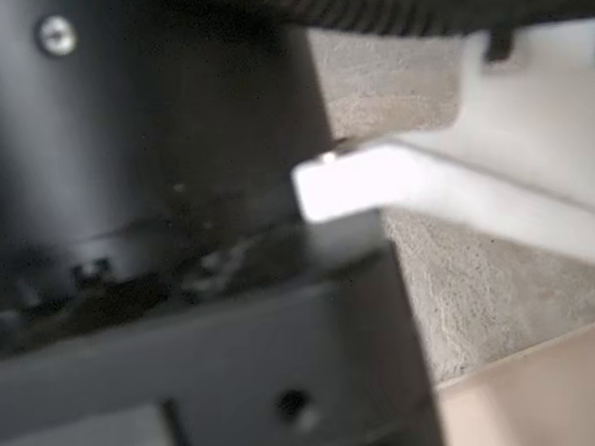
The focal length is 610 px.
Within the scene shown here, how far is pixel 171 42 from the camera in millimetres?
70

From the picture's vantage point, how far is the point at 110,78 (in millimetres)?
69

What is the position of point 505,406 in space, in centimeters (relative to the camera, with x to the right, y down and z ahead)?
(10.7, 8.9, 29.3)

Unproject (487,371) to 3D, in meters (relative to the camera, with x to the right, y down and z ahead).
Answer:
(0.099, 0.074, 0.301)

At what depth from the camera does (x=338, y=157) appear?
77 millimetres

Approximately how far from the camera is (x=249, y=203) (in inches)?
2.88

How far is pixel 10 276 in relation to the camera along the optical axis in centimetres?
7.5

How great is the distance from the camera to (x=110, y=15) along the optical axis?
0.07 meters

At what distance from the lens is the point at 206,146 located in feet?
0.23

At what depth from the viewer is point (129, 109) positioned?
69 millimetres

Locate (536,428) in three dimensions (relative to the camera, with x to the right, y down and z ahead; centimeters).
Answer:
(12.1, 9.7, 28.6)

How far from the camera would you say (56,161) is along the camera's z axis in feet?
0.23
